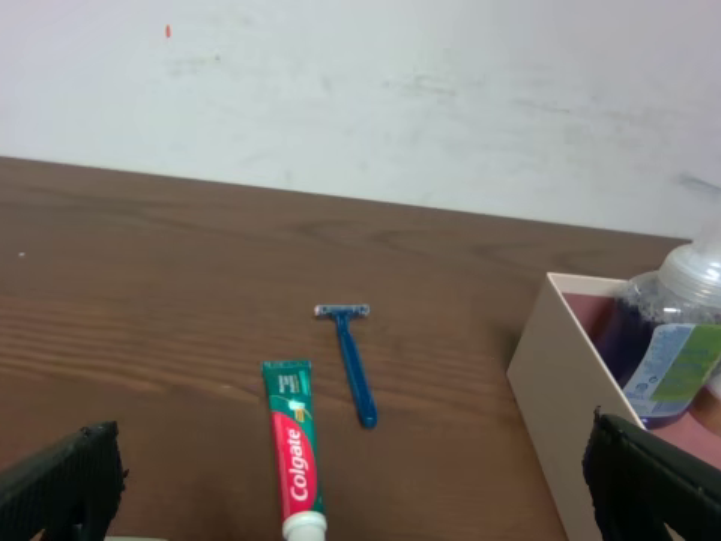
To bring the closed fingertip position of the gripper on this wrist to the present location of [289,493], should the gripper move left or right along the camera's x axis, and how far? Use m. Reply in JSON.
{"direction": "left", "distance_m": 0.032}

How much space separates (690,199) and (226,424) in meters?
0.627

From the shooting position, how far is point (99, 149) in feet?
1.920

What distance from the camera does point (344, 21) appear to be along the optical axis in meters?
0.514

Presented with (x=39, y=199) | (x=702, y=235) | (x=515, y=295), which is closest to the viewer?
(x=702, y=235)

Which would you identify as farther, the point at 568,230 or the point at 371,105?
the point at 568,230

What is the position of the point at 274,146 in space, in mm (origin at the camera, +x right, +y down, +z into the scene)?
(-105, -149, 586)

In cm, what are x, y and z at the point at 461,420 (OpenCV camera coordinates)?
(6.8, 10.0, 32.8)

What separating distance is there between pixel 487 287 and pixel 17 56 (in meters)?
0.569

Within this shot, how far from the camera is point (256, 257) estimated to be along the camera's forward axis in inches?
18.51

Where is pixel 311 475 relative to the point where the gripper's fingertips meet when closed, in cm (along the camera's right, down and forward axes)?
(-2.2, 7.3, 15.8)

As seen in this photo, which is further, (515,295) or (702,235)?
(515,295)

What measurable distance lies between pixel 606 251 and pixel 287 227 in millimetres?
376

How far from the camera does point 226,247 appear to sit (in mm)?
479

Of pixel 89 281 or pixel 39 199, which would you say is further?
pixel 39 199

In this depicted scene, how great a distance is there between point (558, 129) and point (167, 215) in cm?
45.6

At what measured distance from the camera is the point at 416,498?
0.274 meters

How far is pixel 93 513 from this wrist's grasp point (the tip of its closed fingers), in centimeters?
4.5

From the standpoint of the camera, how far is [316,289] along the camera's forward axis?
0.438 meters

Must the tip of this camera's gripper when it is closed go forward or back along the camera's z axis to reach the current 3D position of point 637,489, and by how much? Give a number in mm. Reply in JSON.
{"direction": "back", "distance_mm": 24}

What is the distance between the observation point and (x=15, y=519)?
0.211 ft

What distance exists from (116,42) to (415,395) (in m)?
0.488

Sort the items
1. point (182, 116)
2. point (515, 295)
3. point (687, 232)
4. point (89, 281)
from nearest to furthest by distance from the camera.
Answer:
point (89, 281) → point (515, 295) → point (182, 116) → point (687, 232)

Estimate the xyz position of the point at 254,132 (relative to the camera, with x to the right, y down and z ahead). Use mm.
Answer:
(-126, -163, 577)

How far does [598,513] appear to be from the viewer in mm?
81

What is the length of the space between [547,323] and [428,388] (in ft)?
0.307

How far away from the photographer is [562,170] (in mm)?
605
